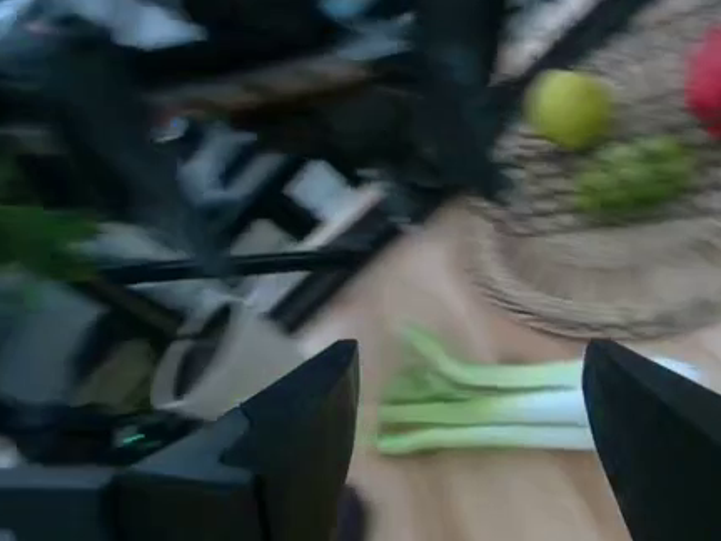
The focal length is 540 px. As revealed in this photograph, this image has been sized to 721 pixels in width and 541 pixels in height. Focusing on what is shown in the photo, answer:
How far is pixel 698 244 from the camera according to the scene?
383mm

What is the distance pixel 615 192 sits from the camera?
0.432 meters

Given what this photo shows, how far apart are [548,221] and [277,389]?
47.8 cm

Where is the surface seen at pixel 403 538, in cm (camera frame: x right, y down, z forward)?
(3.5, 21.7, 43.8)

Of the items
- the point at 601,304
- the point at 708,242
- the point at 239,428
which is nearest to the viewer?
the point at 239,428

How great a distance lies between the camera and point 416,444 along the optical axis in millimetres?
461

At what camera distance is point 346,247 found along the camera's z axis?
718mm

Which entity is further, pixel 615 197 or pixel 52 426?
pixel 52 426

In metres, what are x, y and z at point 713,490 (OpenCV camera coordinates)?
(0.042, 0.026, 0.060)

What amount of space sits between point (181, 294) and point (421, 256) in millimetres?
282

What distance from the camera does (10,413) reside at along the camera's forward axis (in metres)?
0.739

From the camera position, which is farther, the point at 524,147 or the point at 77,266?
the point at 524,147

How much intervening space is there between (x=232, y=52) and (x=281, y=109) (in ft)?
0.083

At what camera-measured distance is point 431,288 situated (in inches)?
23.57

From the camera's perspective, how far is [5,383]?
2.691 feet

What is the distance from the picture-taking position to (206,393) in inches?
21.31

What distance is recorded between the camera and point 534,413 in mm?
371

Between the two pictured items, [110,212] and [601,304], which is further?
[601,304]

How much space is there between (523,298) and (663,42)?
1.050 ft

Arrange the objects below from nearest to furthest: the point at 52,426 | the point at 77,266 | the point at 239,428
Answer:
the point at 239,428 → the point at 77,266 → the point at 52,426

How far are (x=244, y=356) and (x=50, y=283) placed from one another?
175mm

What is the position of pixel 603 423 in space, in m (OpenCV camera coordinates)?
(0.043, 0.027, 0.091)

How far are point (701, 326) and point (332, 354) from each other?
0.351m
